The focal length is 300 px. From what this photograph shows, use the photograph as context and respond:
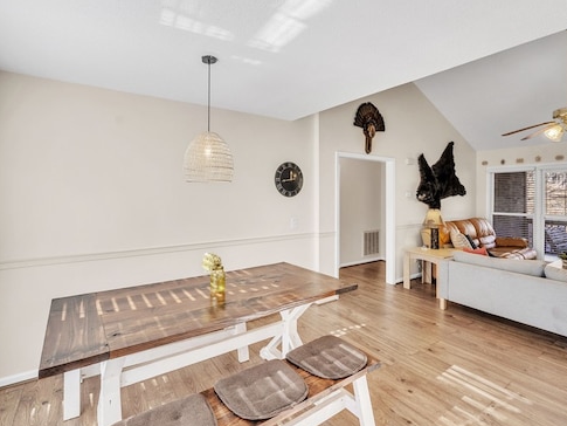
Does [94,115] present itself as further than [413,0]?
Yes

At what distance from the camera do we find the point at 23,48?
1.87 metres

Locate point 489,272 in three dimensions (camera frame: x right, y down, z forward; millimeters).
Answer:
(2216, 629, 3205)

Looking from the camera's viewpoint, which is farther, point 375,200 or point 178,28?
point 375,200

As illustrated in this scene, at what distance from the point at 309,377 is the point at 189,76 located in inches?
89.3

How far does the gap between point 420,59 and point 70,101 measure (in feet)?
9.08

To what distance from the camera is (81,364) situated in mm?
1228

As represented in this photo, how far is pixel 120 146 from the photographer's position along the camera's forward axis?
105 inches

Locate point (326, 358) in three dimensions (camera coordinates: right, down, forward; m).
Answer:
(0.24, 0.80, 1.67)

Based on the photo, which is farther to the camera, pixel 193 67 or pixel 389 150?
pixel 389 150

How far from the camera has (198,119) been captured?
304 cm

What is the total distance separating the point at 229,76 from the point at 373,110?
266 centimetres

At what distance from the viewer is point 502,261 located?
3203 mm

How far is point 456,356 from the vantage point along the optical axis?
263cm

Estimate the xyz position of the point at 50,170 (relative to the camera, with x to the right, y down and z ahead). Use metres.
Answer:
(-1.88, -0.35, 2.39)

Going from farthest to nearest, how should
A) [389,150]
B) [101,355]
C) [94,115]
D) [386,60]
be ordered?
[389,150]
[94,115]
[386,60]
[101,355]

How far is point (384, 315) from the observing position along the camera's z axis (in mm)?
3553

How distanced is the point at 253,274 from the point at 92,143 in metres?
1.78

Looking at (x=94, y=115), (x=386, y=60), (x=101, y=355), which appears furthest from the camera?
(x=94, y=115)

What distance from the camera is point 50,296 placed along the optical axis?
2.45 metres

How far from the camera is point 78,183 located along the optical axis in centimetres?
251

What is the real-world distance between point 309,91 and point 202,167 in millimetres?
1342

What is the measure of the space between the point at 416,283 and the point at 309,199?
239 centimetres
